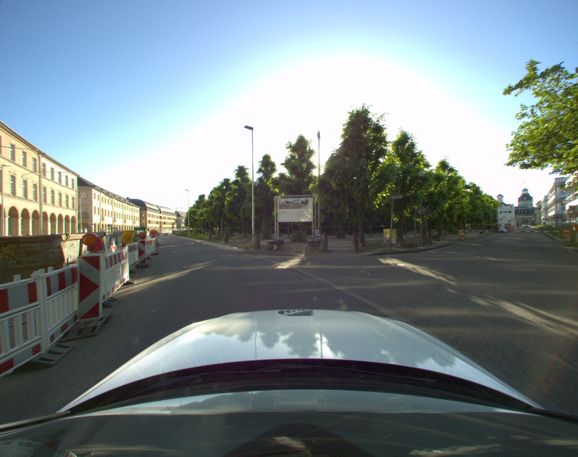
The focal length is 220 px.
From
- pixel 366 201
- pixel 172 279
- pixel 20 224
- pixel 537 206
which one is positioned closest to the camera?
pixel 172 279

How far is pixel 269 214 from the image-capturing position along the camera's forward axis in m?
26.5

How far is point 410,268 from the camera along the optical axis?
7.59 m

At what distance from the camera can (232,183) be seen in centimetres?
3210

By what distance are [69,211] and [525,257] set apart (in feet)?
215

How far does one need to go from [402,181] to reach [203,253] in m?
17.2

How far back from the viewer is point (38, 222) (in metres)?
32.9

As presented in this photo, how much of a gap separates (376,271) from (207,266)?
672cm

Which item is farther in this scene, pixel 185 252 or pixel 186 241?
pixel 186 241

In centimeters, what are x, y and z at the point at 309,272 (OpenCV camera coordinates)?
(56, 151, 729)

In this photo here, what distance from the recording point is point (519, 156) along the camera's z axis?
10843 millimetres

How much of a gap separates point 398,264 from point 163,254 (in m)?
13.8

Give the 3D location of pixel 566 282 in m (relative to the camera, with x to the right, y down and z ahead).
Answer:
(7.00, 1.40, 5.53)

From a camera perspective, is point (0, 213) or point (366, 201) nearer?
point (366, 201)

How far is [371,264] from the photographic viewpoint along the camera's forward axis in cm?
866

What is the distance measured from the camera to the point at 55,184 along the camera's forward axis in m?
38.2

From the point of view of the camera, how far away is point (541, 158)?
11071 mm

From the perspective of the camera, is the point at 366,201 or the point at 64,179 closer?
the point at 366,201

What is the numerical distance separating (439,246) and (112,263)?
770 inches

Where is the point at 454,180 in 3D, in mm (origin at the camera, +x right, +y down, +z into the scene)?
(20005, -5707, 26847)

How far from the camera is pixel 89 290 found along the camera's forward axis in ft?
11.8

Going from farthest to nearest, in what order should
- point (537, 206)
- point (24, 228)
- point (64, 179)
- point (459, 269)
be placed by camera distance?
point (537, 206) → point (64, 179) → point (24, 228) → point (459, 269)

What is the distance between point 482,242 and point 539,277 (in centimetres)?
1518
